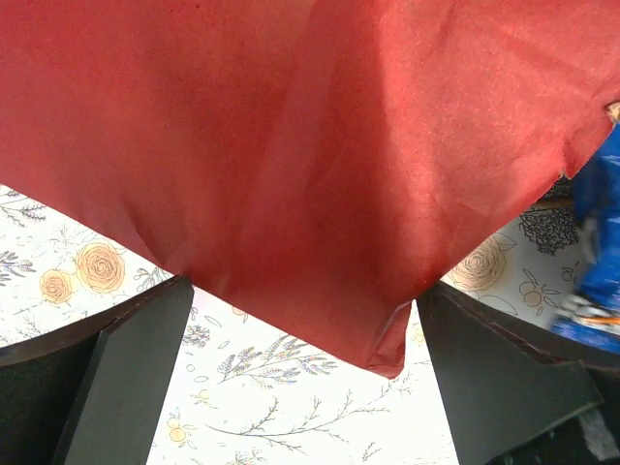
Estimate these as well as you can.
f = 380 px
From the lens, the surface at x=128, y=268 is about twenty-seven centimetres away.
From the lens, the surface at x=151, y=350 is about eleven centimetres away.
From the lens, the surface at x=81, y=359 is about eight centimetres away.
